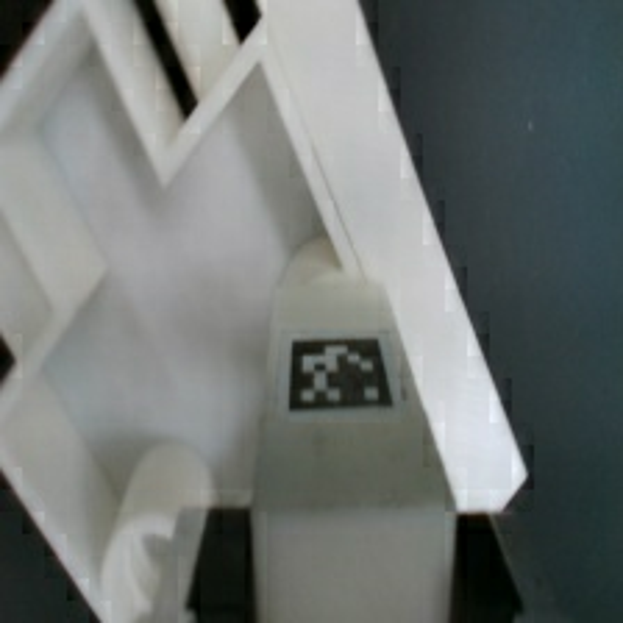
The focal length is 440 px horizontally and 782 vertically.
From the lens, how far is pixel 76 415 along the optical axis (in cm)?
15.3

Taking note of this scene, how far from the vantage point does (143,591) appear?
5.82 inches

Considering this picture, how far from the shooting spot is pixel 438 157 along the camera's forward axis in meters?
0.147

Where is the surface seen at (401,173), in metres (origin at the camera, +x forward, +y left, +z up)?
(0.117, -0.023, 0.020)

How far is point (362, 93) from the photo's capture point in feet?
0.371

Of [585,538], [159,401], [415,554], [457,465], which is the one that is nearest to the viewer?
[415,554]

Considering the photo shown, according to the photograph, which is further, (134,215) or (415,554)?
(134,215)

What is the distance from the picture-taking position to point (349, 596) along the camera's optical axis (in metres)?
0.067

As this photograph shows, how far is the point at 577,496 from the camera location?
0.175 m

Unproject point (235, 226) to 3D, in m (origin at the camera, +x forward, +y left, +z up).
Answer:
(0.146, 0.027, 0.015)

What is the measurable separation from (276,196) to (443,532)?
0.307 ft

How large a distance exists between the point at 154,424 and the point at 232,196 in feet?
0.178

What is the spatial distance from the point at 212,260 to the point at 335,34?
0.062 m

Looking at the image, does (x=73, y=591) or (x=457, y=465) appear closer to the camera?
(x=457, y=465)

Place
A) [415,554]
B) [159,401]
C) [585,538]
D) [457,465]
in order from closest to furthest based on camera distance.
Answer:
[415,554]
[457,465]
[159,401]
[585,538]

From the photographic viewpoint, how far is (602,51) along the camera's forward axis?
0.145 m

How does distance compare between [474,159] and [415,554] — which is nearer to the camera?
[415,554]

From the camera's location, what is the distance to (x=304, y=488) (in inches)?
2.69

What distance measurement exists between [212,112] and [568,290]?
12.9 cm

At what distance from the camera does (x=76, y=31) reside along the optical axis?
0.118 metres

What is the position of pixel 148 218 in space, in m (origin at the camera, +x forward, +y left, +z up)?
(0.143, 0.054, 0.016)

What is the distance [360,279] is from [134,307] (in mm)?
78

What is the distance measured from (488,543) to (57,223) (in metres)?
0.125
